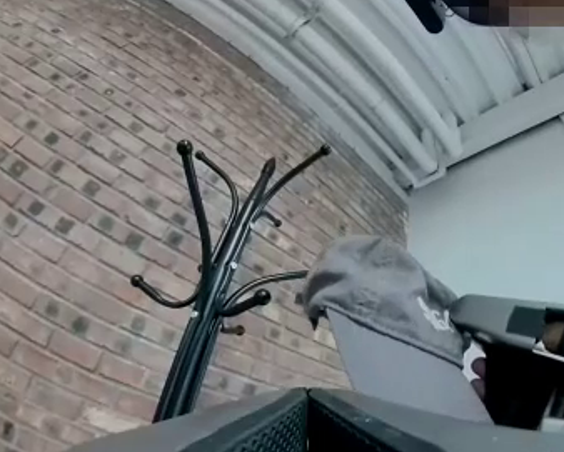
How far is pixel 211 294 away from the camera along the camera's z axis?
14.24 inches

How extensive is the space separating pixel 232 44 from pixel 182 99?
561 millimetres

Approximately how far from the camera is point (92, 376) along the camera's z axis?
0.423 m

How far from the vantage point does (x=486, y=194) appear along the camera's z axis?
1.190 metres

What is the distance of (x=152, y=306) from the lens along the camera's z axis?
1.843ft

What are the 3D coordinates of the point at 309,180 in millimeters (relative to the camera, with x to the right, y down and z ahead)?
(116, -195, 1080)

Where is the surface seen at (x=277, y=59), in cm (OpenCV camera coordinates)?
(-3.1, -84.8, 119.5)

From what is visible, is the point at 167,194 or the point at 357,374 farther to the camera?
the point at 167,194

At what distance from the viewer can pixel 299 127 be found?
1.188 metres

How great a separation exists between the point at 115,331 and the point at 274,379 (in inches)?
17.69

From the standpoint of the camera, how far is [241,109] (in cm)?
100.2

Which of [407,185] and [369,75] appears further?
[407,185]

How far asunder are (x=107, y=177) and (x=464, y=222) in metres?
1.587

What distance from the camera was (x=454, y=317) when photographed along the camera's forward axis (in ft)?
0.502

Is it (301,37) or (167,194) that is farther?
(301,37)

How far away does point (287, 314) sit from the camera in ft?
2.516

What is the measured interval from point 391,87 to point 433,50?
0.322m

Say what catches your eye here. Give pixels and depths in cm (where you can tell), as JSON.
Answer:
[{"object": "stand", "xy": [206, 281], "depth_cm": 36.9}, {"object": "cap", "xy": [381, 291]}]
